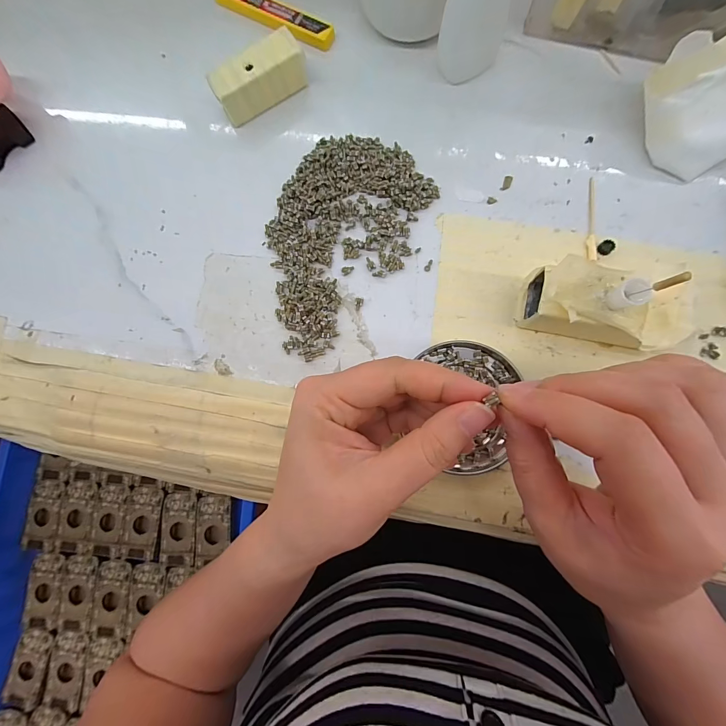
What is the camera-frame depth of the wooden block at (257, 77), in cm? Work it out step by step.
Edges: (218, 101), (302, 50)
Physical size across the line of sight: about 7.0 cm
Apparent size = sqrt((302 - 218)^2 + (101 - 50)^2) = 98 px
Focal length: about 350 px
Depth = focal length * physical size / apparent size = 350 * 7.0 / 98 = 25.0 cm
